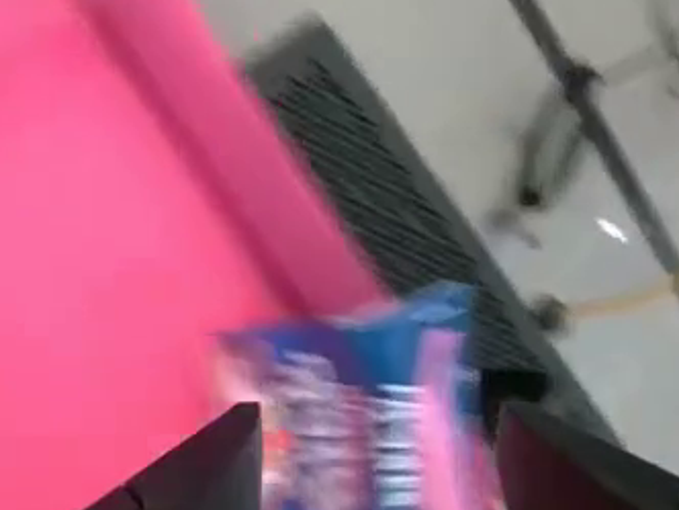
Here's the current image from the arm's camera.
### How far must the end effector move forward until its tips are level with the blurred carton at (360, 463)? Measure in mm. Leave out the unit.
44

